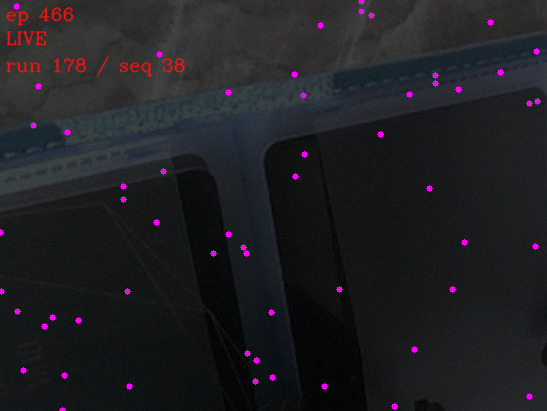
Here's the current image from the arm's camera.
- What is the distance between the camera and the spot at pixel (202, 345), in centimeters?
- About 14.0 cm.
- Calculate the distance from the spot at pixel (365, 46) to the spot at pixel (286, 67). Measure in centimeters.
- About 1.4 cm.
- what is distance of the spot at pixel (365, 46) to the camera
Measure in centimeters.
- About 14.1 cm.
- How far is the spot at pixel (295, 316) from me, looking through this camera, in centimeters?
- About 14.5 cm.
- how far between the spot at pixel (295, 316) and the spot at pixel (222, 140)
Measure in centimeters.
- About 3.3 cm.
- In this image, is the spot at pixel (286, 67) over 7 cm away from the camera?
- Yes.
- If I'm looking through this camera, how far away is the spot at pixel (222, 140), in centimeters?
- About 13.7 cm.
